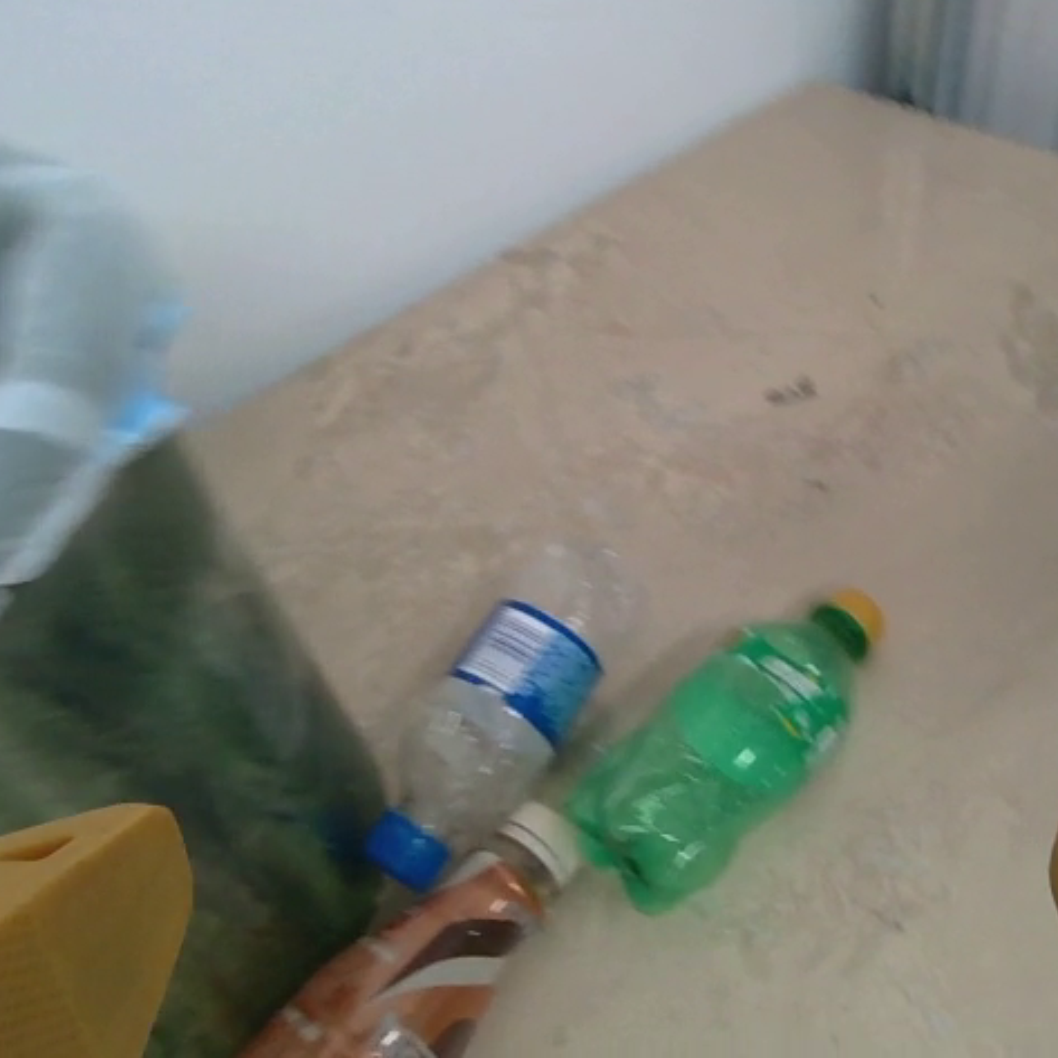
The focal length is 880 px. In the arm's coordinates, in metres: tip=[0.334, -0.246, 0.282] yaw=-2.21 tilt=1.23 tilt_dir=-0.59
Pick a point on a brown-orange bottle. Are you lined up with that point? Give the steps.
Brown-orange bottle: at (414, 969)
Where the gripper would land, going straight down: below the picture
Error right in the picture ≈ -0.092 m
Error up in the picture ≈ 0.051 m
Picture right, in the arm's axes = (cos(yaw), sin(yaw)) = (cos(-2.21), sin(-2.21)) = (-0.597, -0.803)
Picture up, in the arm's axes = (-sin(yaw), cos(yaw)) = (0.803, -0.597)
Move = error right × picture right + error up × picture up = -0.092 × (-0.597, -0.803) + 0.051 × (0.803, -0.597) = (0.096, 0.043) m
Target = tip + move = (0.334, -0.246) + (0.096, 0.043) = (0.430, -0.203) m
Distance to move = √(0.096² + 0.043²) = 0.105 m
Lined up (within 0.02 m)? 0.105 ≥ 0.02, so no
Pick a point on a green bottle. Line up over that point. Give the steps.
Green bottle: at (725, 748)
Where the gripper would land, going straight down: below the picture
Error right in the picture ≈ 0.017 m
Error up in the picture ≈ 0.118 m
Picture right, in the arm's axes = (cos(yaw), sin(yaw)) = (cos(-2.21), sin(-2.21)) = (-0.597, -0.803)
Picture up, in the arm's axes = (-sin(yaw), cos(yaw)) = (0.803, -0.597)
Move = error right × picture right + error up × picture up = 0.017 × (-0.597, -0.803) + 0.118 × (0.803, -0.597) = (0.085, -0.084) m
Target = tip + move = (0.334, -0.246) + (0.085, -0.084) = (0.419, -0.330) m
Distance to move = √(0.085² + (-0.084)²) = 0.120 m
Lined up to begin with (within 0.02 m)? 0.120 ≥ 0.02, so no
